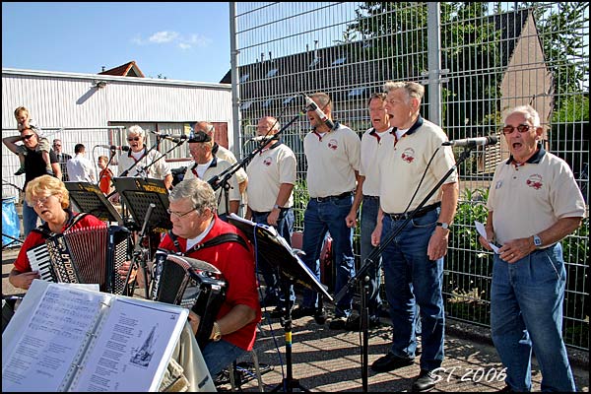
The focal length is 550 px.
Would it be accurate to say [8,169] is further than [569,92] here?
Yes

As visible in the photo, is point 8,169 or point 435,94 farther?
point 8,169

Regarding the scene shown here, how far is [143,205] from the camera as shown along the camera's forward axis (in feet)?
16.5

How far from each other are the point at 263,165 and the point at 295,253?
9.09 ft

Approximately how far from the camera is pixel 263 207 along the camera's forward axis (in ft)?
19.0

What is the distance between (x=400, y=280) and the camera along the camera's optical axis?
424cm

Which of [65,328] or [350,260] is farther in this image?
[350,260]

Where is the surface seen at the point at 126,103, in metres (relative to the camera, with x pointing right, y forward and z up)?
(-6.11, 19.88, 3.37)

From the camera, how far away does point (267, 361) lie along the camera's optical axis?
15.0 feet

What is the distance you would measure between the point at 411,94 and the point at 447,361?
2179mm

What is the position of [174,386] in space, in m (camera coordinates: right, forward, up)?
(-0.58, 2.63, -0.91)

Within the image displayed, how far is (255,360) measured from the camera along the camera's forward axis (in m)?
3.50

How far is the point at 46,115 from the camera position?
17484mm

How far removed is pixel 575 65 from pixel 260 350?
11.3 feet

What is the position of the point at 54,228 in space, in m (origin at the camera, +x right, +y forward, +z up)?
(-1.79, 4.08, -0.23)

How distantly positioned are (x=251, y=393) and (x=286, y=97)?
151 inches

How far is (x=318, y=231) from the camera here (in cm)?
545

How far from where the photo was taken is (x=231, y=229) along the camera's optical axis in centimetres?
348

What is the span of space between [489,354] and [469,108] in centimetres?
211

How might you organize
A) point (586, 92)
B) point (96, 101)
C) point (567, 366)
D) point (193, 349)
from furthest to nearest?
point (96, 101) → point (586, 92) → point (567, 366) → point (193, 349)

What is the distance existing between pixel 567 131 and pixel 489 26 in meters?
1.15

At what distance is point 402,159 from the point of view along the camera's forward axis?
3996 mm

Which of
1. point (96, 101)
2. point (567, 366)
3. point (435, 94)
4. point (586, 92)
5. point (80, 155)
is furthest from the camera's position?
point (96, 101)
